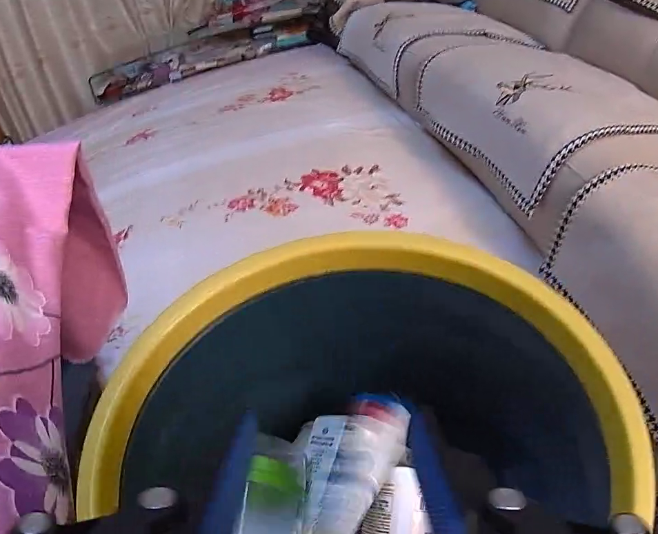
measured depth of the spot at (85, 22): 1.94 m
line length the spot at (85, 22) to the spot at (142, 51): 0.44 m
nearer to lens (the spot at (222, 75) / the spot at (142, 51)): The spot at (222, 75)
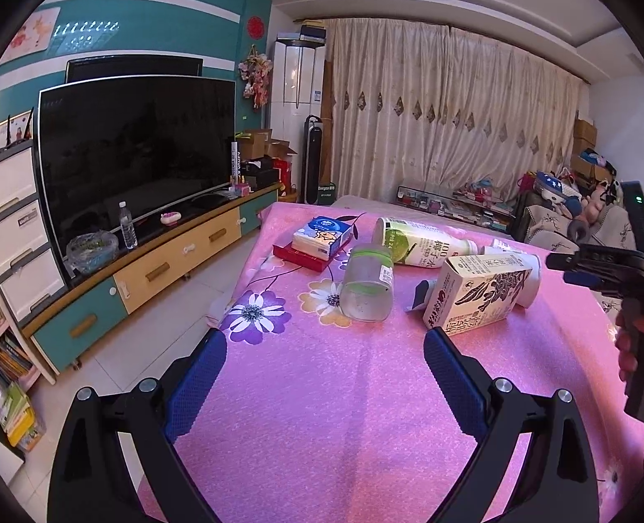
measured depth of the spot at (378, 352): 0.20 m
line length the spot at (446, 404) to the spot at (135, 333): 1.36 m
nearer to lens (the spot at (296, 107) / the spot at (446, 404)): The spot at (446, 404)
